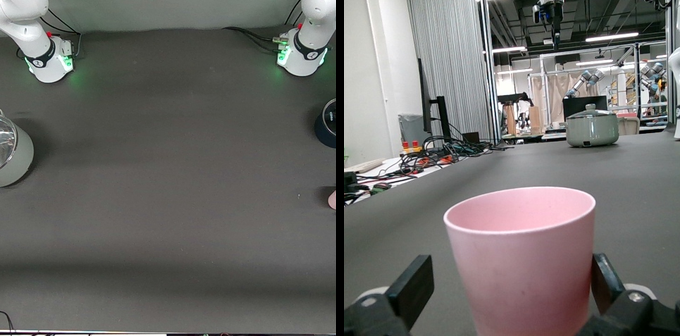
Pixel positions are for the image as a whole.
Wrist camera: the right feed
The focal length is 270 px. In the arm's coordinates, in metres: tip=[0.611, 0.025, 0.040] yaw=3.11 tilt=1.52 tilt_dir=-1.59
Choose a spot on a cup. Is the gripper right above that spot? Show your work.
Cup: at (521, 258)
Going straight down, the gripper lands at: (513, 273)
Offset right in the image ≈ 0.011 m
Offset up in the image ≈ -0.048 m, ignoring height (the point only appears above the landing spot because of the viewpoint)
Image right, in the arm's axes = (cos(yaw), sin(yaw)) = (cos(3.11), sin(3.11)) = (-1.000, 0.032)
Image up, in the arm's axes = (-sin(yaw), cos(yaw)) = (-0.032, -1.000)
Move = offset right × image right + offset up × image up = 0.011 × (-1.000, 0.032) + (-0.048) × (-0.032, -1.000) = (-0.009, 0.048) m
Goal = tip + move = (0.611, 0.025) + (-0.009, 0.048) = (0.602, 0.073) m
Length of the move = √((-0.009)² + 0.048²) = 0.049 m
Lined up (within 0.02 m)? 0.049 ≥ 0.02, so no
